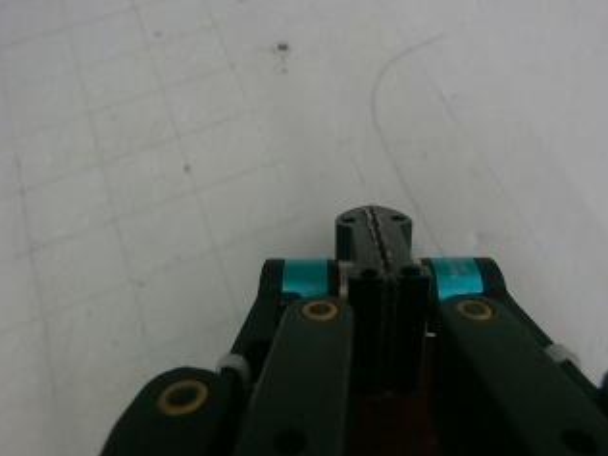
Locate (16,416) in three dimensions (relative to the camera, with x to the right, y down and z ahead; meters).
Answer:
(-0.069, 0.045, 0.103)

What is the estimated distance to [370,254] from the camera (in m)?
0.08

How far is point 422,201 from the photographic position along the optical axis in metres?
0.12

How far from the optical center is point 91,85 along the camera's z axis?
5.49 inches

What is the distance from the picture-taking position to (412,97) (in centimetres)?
13.0

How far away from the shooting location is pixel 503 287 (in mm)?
71

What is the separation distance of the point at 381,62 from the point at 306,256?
0.07 meters

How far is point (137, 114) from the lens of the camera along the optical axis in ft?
0.44

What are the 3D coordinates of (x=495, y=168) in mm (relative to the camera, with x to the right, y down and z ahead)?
(56, -17, 119)

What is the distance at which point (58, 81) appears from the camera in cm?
14.1

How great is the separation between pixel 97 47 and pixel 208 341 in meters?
0.11

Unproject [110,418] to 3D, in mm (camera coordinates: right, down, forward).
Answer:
(-46, 45, 101)

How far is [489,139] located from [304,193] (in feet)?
0.19

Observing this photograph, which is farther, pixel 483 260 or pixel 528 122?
pixel 528 122

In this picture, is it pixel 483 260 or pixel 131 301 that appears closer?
pixel 483 260

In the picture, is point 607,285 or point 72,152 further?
point 72,152

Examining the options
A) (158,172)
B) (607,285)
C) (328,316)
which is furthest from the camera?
(158,172)

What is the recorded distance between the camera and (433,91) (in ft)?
0.43

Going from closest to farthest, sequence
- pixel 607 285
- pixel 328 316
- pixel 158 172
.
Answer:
pixel 328 316, pixel 607 285, pixel 158 172

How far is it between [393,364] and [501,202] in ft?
0.21

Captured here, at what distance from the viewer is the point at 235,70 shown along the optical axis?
0.453 ft

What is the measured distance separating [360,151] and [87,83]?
92 millimetres

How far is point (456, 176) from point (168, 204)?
83 mm
